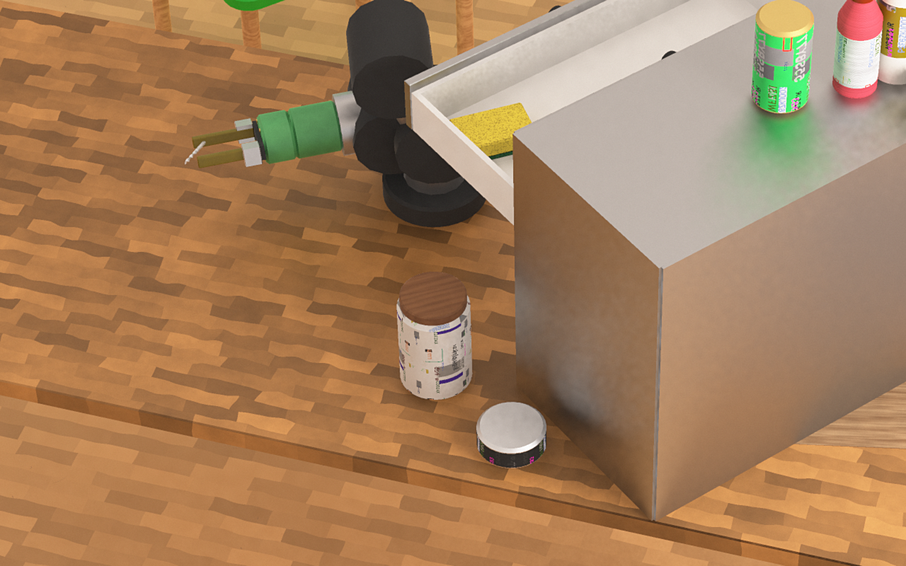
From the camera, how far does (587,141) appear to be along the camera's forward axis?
11.923ft

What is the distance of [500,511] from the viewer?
476.4cm

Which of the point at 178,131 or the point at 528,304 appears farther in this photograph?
the point at 178,131

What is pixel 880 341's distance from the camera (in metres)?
3.837

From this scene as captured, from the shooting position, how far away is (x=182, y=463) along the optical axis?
485.0 centimetres

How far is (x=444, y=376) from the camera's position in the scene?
389.1 cm

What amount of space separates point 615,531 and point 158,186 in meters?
0.956

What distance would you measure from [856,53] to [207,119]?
1.048 metres

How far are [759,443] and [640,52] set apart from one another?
0.534 meters

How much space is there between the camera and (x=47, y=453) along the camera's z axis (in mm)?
4871

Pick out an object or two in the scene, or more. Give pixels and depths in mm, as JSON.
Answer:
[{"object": "can", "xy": [782, 56], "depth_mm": 3594}]

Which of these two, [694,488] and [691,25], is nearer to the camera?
[694,488]

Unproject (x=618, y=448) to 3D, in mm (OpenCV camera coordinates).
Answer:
(196, 196, 3767)

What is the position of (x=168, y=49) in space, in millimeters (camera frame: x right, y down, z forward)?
(-395, -326, 4419)

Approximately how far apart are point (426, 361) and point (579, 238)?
343mm

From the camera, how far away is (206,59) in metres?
4.401

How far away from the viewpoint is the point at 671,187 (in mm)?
3575
